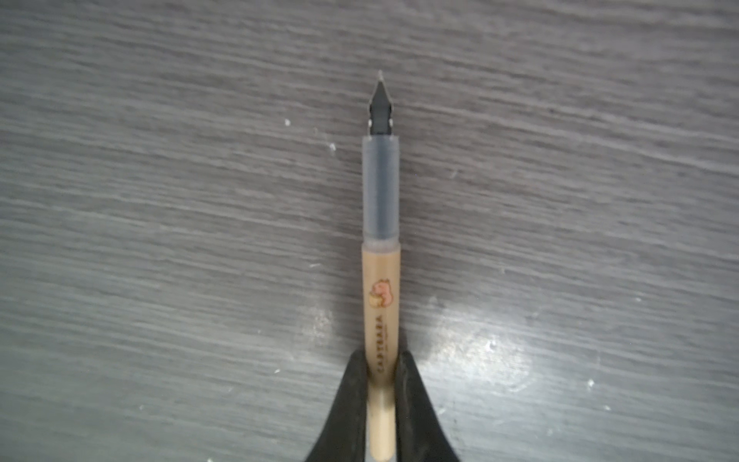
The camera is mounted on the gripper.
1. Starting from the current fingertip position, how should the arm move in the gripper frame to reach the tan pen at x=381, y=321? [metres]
Right: 0.002m, then up: 0.025m, then back: 0.002m
